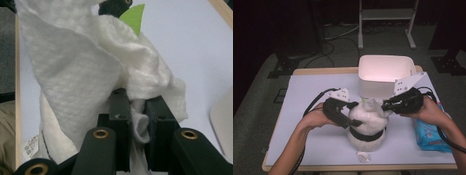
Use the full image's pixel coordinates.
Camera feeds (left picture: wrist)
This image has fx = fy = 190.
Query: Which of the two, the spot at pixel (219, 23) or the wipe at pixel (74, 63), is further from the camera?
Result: the spot at pixel (219, 23)
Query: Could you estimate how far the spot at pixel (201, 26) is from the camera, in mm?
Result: 478 millimetres
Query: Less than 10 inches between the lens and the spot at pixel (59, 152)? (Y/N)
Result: Y
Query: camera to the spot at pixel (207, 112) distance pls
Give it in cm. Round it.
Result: 35 centimetres
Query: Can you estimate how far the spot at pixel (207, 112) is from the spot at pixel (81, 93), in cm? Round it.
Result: 32 centimetres
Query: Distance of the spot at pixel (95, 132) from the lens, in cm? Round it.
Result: 7 centimetres
